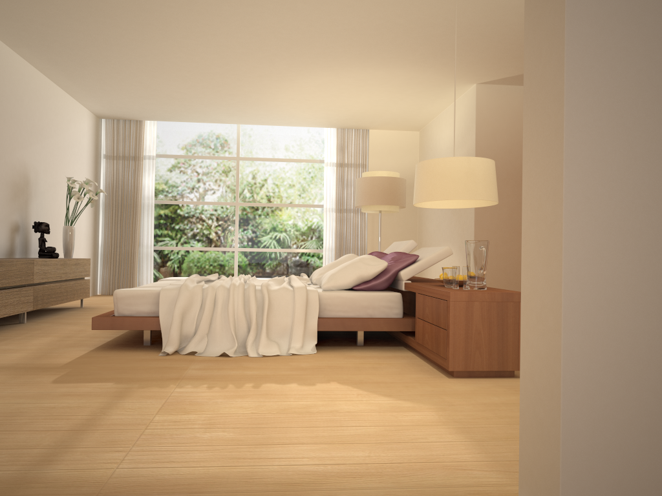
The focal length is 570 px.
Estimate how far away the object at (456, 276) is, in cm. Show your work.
Opposite edges: (456, 266), (456, 289)
Physical span ≈ 15.5 cm
Span in the image = 289 - 266 = 23 px
Depth = focal length * physical span / span in the image = 570 * 15.5 / 23 = 384.1 cm
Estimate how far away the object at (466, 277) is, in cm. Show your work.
Opposite edges: (465, 266), (466, 289)
Physical span ≈ 15.7 cm
Span in the image = sqrt((466 - 465)^2 + (289 - 266)^2) = 23 px
Depth = focal length * physical span / span in the image = 570 * 15.7 / 23 = 389.1 cm
